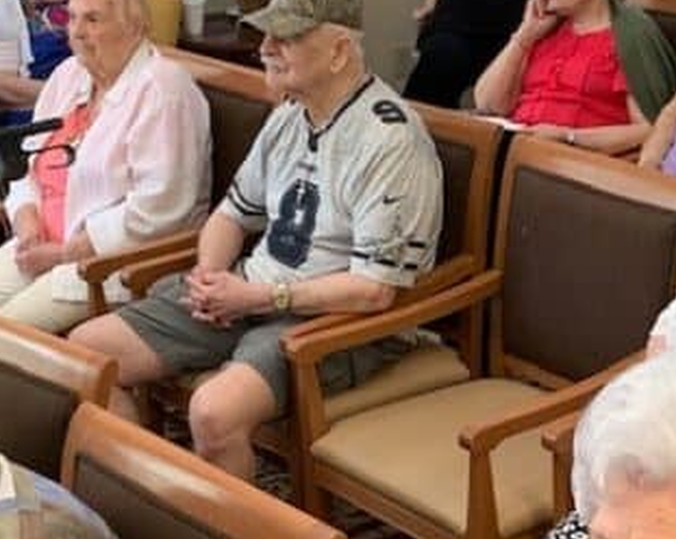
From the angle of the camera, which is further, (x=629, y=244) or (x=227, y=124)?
(x=227, y=124)

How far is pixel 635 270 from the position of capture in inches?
110

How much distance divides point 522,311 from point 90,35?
116cm

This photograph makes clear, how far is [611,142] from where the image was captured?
3923 mm

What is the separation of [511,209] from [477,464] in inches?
27.4

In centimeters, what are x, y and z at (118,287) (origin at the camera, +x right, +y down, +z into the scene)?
(-46, 4, 350)

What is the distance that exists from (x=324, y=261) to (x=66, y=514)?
1.45m

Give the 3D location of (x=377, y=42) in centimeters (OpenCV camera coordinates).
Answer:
(15, -84, 622)

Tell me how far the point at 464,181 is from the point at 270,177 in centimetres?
40

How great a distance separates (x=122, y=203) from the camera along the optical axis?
11.8 ft

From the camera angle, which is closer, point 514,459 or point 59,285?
point 514,459

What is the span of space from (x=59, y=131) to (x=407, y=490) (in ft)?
4.85

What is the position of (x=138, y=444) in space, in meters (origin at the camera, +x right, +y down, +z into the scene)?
(-0.24, 0.21, 1.99)

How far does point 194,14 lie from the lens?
553 centimetres

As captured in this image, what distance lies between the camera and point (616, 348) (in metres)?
2.85

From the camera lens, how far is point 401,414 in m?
2.98

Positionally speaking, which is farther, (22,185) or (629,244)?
(22,185)

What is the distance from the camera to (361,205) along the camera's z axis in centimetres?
311

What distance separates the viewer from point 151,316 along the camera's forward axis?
3291 millimetres

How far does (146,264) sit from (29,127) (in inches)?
23.5

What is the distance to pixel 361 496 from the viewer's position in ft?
9.24
